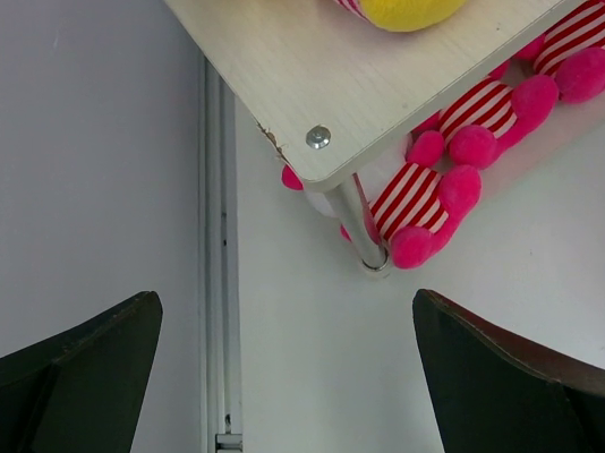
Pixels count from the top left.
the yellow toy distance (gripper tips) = 12.5 centimetres
